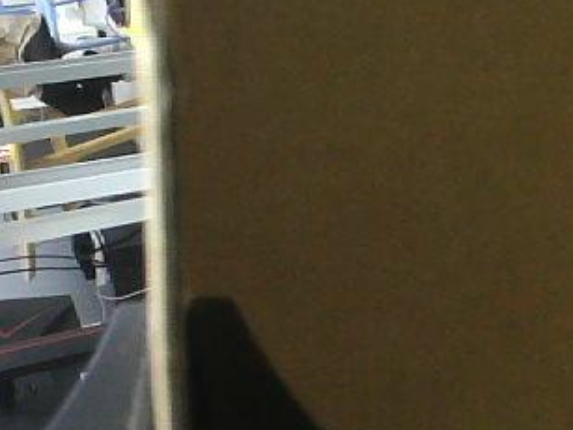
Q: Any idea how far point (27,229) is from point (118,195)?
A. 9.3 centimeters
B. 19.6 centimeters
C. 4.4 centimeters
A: B.
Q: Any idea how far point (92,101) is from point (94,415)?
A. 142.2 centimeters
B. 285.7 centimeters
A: B.
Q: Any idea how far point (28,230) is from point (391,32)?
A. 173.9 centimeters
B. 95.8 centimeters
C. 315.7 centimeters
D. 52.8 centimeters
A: A.
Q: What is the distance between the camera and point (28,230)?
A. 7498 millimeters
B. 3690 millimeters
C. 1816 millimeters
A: C.
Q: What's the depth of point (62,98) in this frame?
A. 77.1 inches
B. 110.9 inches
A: B.
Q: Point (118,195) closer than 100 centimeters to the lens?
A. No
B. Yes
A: A.
